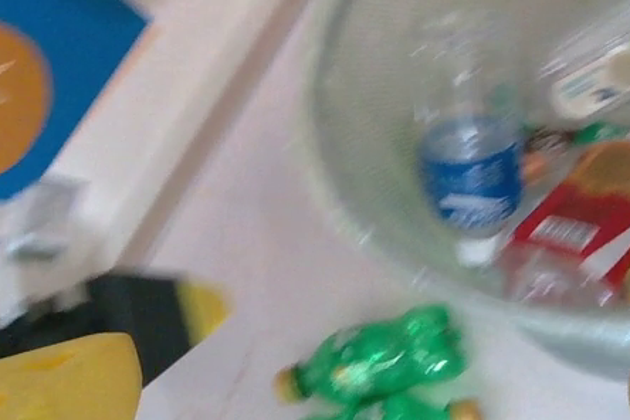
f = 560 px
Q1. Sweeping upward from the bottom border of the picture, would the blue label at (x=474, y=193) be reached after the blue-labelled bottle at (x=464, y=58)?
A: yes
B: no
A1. B

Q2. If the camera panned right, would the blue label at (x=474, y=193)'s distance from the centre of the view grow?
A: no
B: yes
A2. A

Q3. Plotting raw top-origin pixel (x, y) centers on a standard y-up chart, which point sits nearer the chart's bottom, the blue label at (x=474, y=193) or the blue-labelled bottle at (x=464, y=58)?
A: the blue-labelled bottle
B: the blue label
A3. A

